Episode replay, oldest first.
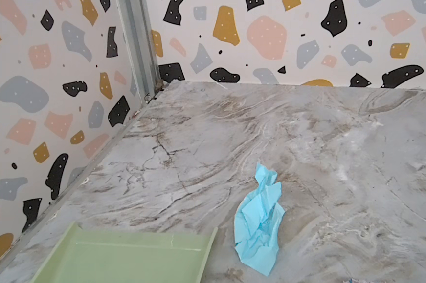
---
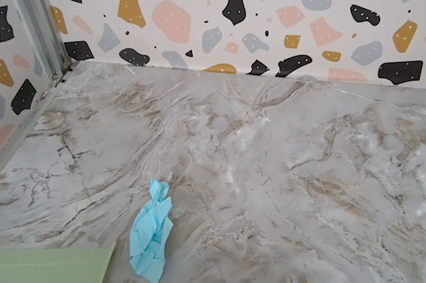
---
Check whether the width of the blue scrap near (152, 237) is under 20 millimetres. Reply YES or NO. NO
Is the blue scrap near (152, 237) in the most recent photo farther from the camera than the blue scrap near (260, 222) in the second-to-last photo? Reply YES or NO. YES
